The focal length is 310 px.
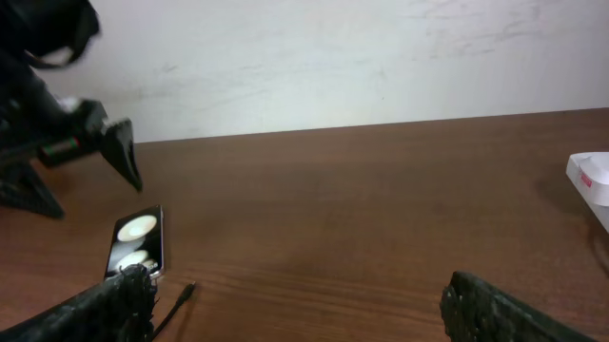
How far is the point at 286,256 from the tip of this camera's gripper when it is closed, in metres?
0.263

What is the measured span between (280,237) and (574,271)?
0.285 meters

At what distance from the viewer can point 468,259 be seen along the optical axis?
0.294 metres

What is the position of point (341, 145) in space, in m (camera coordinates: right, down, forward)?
(0.072, -0.044, 0.564)

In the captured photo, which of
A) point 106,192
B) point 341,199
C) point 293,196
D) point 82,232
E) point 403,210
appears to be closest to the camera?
point 403,210

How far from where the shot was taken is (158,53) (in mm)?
673

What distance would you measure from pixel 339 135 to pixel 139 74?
490 mm

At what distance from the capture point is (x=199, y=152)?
2.224ft

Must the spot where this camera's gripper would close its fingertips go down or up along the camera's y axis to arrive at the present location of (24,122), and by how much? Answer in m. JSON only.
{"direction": "up", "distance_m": 0.077}

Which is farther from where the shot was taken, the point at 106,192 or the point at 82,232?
the point at 106,192

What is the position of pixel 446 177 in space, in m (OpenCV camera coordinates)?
(0.197, 0.010, 0.417)

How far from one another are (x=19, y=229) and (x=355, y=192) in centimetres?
58.8

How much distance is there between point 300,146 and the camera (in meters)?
0.596

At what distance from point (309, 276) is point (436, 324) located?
123mm

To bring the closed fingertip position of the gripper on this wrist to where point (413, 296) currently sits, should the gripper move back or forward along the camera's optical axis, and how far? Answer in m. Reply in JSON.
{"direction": "forward", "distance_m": 0.178}

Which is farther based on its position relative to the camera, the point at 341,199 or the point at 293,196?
the point at 293,196

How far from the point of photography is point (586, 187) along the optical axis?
0.297 m

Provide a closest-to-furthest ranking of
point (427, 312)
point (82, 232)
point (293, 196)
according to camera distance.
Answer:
point (427, 312), point (293, 196), point (82, 232)

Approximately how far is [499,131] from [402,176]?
7.69 inches

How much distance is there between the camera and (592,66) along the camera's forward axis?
0.468 m

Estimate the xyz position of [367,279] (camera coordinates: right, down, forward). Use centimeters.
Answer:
(6.4, 10.7, 29.9)

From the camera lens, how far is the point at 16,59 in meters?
0.257

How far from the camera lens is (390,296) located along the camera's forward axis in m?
0.278

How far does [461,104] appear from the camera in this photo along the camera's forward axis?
0.550 metres

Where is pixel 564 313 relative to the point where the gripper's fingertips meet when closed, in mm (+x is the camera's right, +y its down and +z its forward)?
(201, 75, 139)

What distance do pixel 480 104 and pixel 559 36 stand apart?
0.454ft

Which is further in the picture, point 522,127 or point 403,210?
point 522,127
